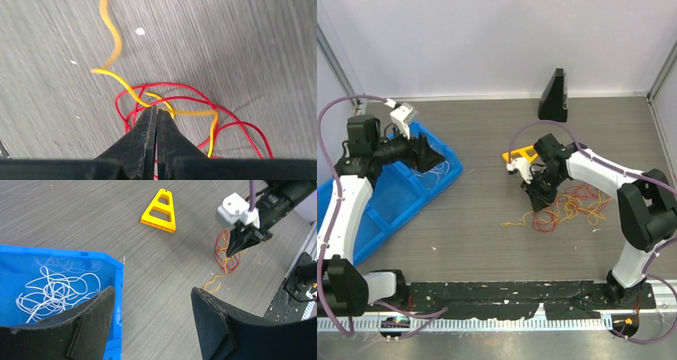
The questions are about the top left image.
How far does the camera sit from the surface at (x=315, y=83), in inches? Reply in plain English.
The surface at (x=315, y=83) sits 6.4 inches from the camera.
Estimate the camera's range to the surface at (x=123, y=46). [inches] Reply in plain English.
From where the picture was taken, the surface at (x=123, y=46) is about 7.6 inches away.
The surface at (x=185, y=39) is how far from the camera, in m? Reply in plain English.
The depth of the surface at (x=185, y=39) is 0.177 meters.
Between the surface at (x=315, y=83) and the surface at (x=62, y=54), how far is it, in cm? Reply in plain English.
The real-world distance between the surface at (x=62, y=54) and the surface at (x=315, y=83) is approximately 17.8 centimeters.
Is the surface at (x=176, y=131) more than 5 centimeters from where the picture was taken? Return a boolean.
True
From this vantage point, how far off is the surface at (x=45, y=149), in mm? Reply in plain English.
Looking through the camera, the surface at (x=45, y=149) is about 263 millimeters away.
